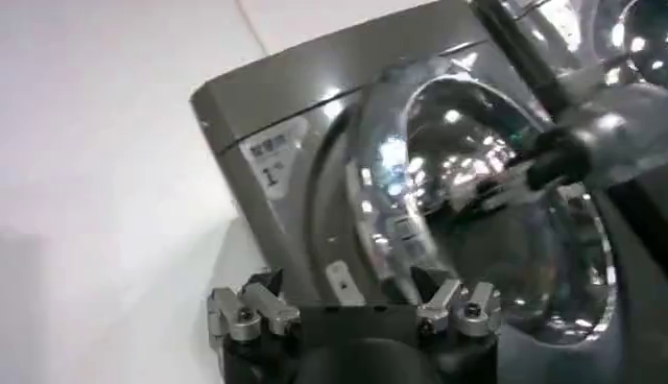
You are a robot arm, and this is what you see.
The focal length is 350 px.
[request] Taking depth into account, what's the distance between the spot at x=164, y=205 and the spot at x=301, y=212? Use centimetres. A rough figure will do. Don't use digits.
[reply] one hundred one centimetres
[request] What distance separates the spot at x=301, y=212 from the camera? Use centimetres. A rough figure will do. Don't use digits.
[reply] fifty-eight centimetres
[request] Depth difference? the spot at x=115, y=114 vs. the spot at x=325, y=238. Use centimetres. A rough figure will do. Don't use digits.
[reply] eighty-nine centimetres
[request] i need the depth for the spot at x=164, y=205
Use centimetres. A rough figure will do. Don't use digits.
[reply] one hundred thirty-eight centimetres
